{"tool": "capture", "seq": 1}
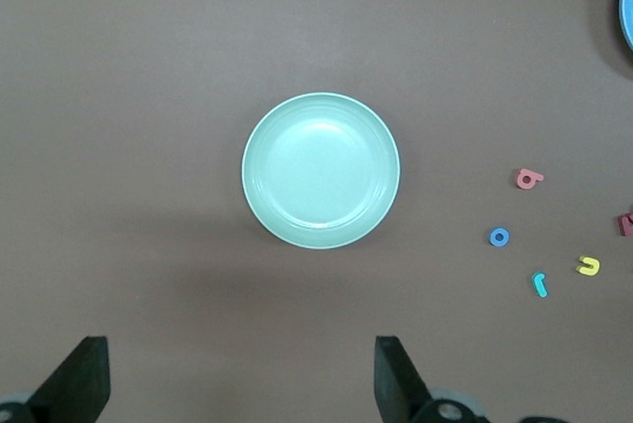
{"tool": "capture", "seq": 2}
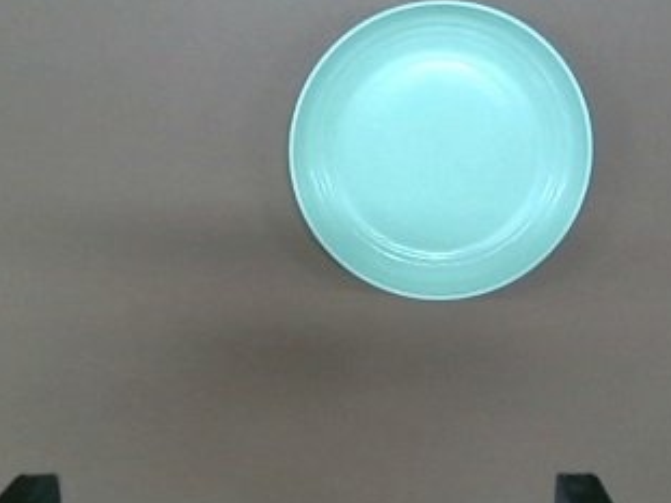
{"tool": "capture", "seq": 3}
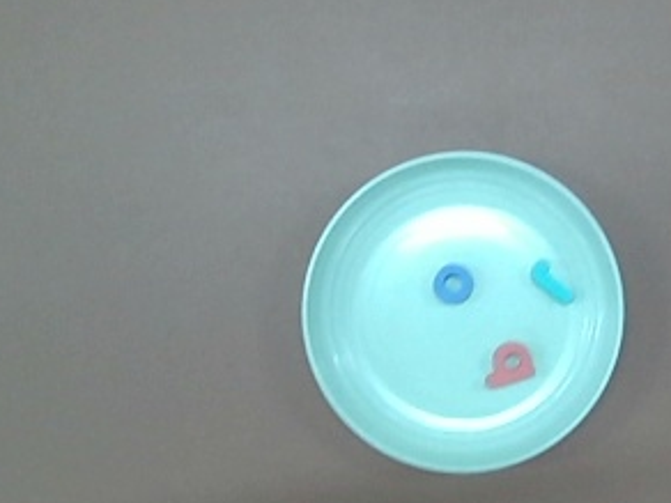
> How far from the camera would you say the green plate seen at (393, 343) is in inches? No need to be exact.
Roughly 22 in.
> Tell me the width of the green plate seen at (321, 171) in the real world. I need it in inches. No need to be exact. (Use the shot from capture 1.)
Roughly 8 in.
